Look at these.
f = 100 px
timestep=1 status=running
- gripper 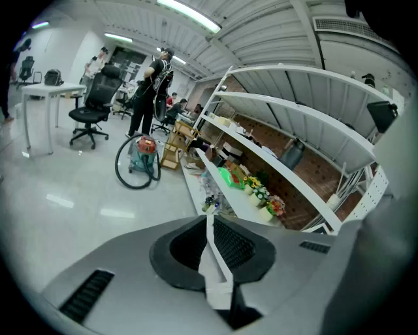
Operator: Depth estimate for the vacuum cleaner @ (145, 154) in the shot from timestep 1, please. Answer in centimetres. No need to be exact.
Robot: 108 centimetres
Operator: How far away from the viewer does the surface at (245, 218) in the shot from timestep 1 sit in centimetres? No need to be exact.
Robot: 66 centimetres
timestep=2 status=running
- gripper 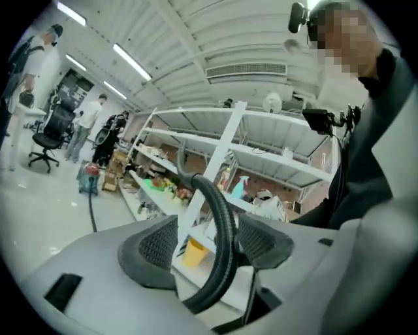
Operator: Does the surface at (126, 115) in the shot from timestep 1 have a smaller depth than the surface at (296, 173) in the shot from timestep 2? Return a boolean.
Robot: False
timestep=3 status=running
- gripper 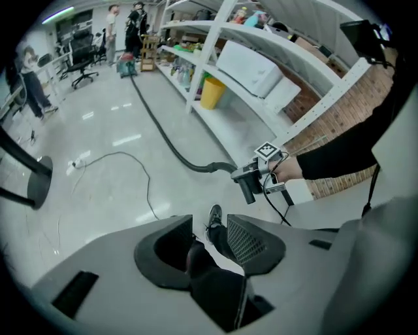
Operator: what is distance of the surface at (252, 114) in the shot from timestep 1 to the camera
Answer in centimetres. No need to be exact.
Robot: 136 centimetres
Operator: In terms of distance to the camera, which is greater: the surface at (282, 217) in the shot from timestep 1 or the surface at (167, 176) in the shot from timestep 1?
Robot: The surface at (167, 176) in the shot from timestep 1
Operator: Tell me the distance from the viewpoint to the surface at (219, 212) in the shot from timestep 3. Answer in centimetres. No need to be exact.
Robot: 73 centimetres
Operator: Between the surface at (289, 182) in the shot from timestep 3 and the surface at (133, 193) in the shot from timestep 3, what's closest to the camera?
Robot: The surface at (133, 193) in the shot from timestep 3
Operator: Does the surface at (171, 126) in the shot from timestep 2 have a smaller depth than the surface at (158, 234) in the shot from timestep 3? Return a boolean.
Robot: False
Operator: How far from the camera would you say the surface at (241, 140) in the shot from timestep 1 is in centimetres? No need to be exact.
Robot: 82 centimetres
